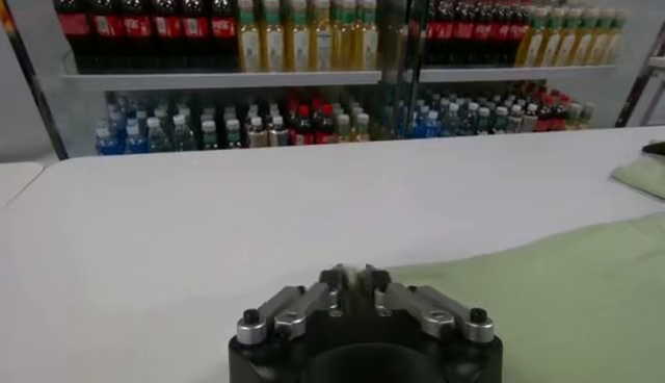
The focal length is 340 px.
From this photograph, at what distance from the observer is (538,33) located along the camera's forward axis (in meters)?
1.184

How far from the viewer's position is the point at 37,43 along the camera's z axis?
79.5cm

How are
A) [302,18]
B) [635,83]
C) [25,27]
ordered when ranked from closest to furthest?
[25,27] → [302,18] → [635,83]

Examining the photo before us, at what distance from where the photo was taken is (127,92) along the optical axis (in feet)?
3.222

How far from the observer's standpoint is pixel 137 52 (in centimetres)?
88.8

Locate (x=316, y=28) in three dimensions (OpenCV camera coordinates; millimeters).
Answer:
(-57, -487, 998)

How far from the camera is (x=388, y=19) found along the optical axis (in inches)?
40.10

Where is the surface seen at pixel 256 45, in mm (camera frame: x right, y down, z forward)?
(-227, -424, 967)

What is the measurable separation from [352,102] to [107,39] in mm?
716

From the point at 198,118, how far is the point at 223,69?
0.600 ft

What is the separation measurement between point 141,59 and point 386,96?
2.345ft

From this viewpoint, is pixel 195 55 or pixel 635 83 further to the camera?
pixel 635 83

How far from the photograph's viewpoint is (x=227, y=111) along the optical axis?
41.87 inches

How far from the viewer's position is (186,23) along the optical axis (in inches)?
35.10

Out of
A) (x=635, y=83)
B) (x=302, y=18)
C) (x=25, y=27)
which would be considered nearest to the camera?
(x=25, y=27)

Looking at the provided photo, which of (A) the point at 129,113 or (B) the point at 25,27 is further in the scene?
(A) the point at 129,113

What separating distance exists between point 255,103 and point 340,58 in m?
0.304

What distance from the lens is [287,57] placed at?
3.324 ft

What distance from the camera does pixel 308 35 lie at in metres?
0.999

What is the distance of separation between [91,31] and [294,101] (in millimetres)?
555

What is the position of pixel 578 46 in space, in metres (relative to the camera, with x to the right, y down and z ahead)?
(0.898, -0.548, 1.250)

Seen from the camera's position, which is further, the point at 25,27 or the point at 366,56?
the point at 366,56

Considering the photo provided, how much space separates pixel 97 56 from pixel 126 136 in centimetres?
21.8
